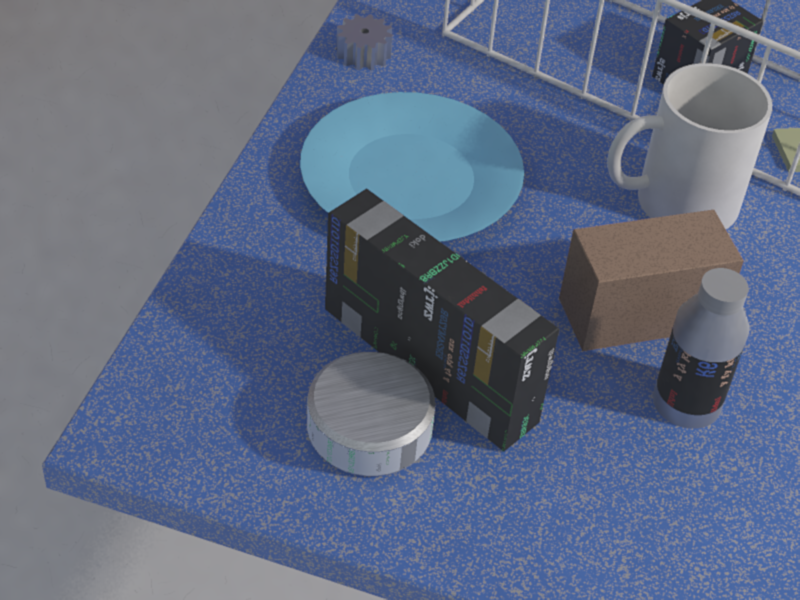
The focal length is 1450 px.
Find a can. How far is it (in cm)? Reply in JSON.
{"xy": [370, 413], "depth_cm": 95.0}
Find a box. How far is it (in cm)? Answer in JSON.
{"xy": [640, 275], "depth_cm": 99.7}
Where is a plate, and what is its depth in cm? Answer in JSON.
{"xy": [416, 161], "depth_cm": 116.7}
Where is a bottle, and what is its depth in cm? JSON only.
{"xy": [703, 351], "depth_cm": 94.5}
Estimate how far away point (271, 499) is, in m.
0.941
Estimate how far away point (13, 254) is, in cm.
206.2
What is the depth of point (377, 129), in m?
1.186
